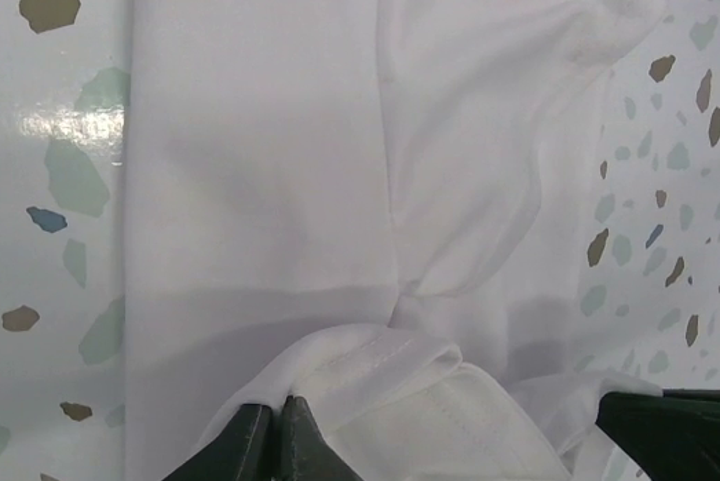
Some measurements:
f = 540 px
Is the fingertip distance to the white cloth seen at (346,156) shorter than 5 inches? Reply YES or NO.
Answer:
YES
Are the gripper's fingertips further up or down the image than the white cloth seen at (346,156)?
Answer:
down
